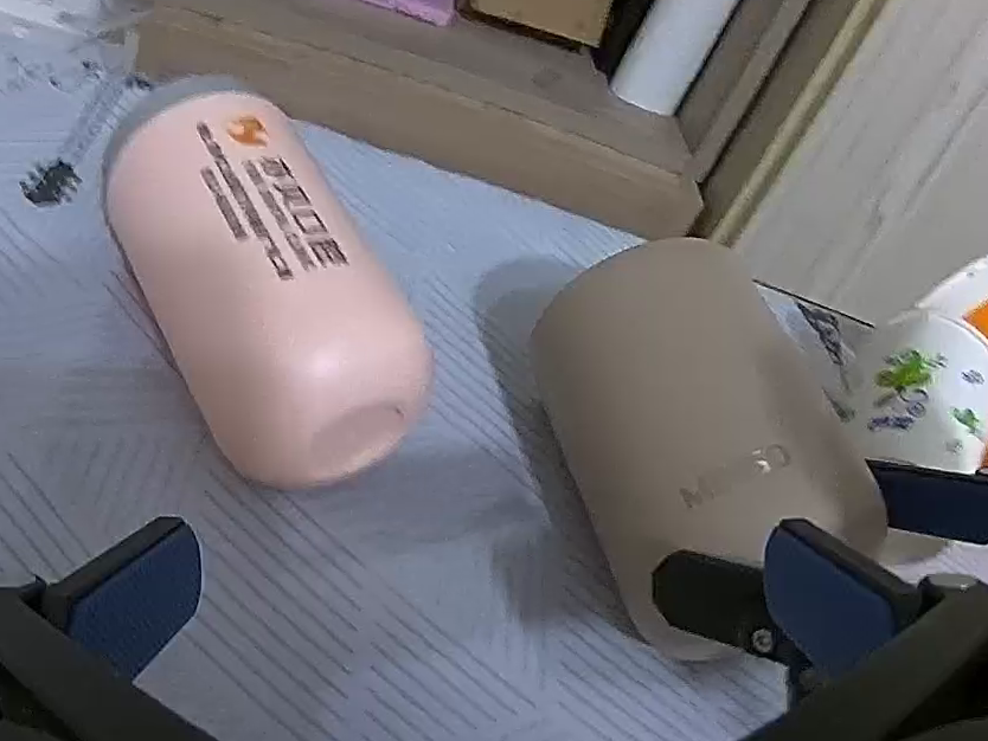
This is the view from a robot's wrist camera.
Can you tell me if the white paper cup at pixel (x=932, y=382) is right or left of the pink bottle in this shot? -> Right.
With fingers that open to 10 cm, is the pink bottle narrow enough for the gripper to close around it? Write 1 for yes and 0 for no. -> 1
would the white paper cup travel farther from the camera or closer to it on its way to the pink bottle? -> Closer.
